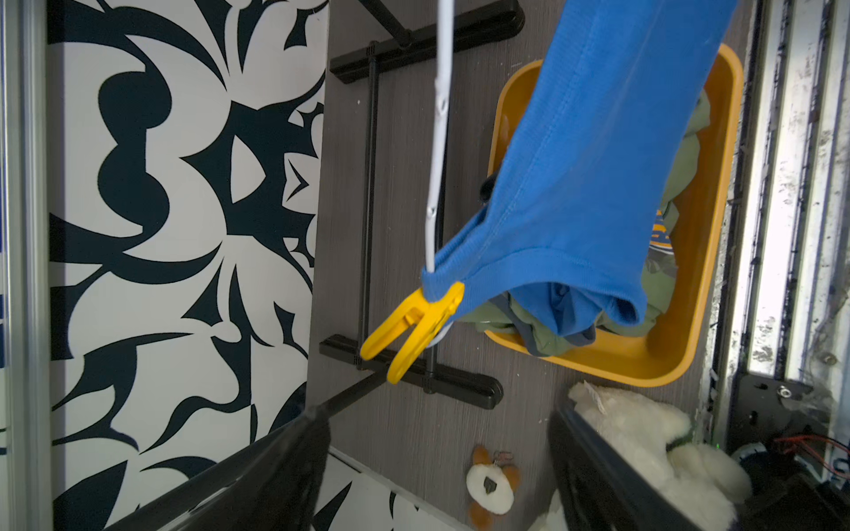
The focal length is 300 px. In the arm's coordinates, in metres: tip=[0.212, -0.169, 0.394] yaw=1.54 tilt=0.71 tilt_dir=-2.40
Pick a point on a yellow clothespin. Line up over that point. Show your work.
Yellow clothespin: pixel (417, 312)
Where the gripper would land: (557, 310)
Gap right in the picture ~ -0.032 m
Gap up in the picture ~ 0.025 m
Picture right, in the arm's axes = (cos(yaw), sin(yaw)) = (cos(1.54), sin(1.54)) = (0.031, 1.000)
Picture up, in the arm's axes = (-sin(yaw), cos(yaw)) = (-1.000, 0.031)
Move = gap right * picture right + gap up * picture up = -0.032 * (0.031, 1.000) + 0.025 * (-1.000, 0.031) = (-0.026, -0.031) m
Goal = tip + move = (0.212, -0.169) + (-0.026, -0.031) = (0.186, -0.200) m
Length of the move = sqrt((-0.026)**2 + (-0.031)**2) = 0.040 m
Lined up before moving (within 0.02 m)? 0.040 >= 0.02, so no
